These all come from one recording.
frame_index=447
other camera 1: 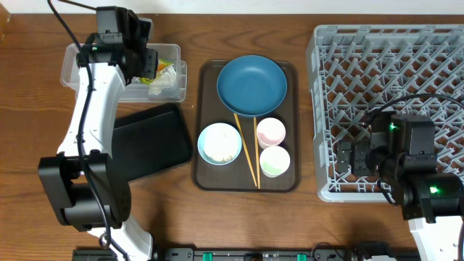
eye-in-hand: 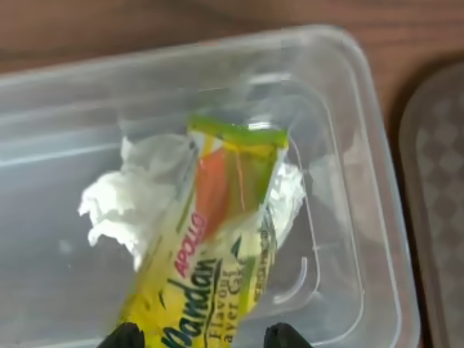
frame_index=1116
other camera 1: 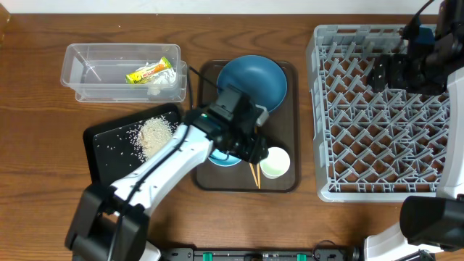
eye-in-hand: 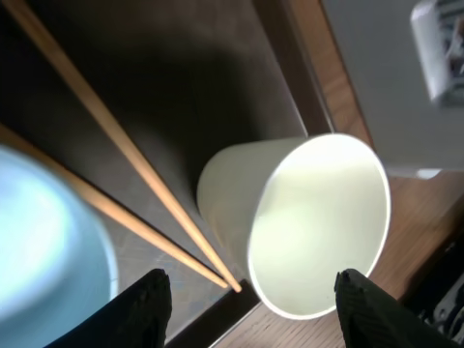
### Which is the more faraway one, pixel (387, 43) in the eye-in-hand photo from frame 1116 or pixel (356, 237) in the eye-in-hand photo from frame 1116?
Pixel (387, 43) in the eye-in-hand photo from frame 1116

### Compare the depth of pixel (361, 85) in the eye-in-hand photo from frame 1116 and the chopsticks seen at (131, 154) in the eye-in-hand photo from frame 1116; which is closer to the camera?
The chopsticks seen at (131, 154) in the eye-in-hand photo from frame 1116

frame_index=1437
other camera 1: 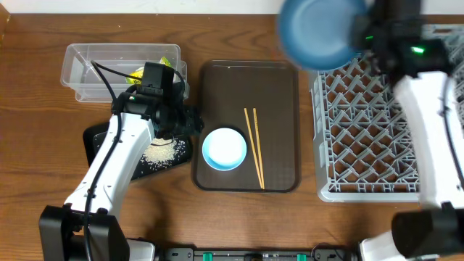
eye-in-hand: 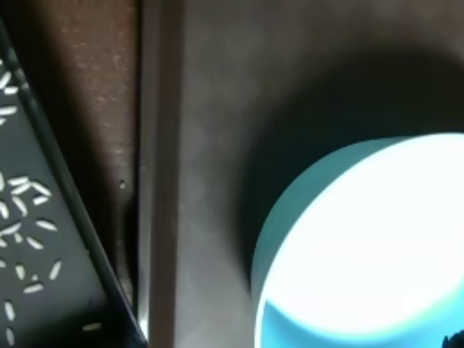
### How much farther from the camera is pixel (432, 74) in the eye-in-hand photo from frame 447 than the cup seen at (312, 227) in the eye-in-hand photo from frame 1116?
10.8 cm

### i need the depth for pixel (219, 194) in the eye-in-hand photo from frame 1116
15.0 cm

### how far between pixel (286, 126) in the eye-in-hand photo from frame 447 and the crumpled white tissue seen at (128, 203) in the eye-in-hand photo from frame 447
10.5 cm

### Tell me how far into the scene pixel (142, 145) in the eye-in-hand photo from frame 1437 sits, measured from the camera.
19.7 cm

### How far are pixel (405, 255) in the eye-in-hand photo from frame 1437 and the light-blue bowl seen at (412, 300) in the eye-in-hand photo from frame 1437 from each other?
2.1 cm

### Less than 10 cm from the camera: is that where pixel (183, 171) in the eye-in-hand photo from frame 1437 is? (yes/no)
No

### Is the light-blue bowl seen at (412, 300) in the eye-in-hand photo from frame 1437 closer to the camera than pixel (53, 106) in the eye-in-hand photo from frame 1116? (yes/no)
No

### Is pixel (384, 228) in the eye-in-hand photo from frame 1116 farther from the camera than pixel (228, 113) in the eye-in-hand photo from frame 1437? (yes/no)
No

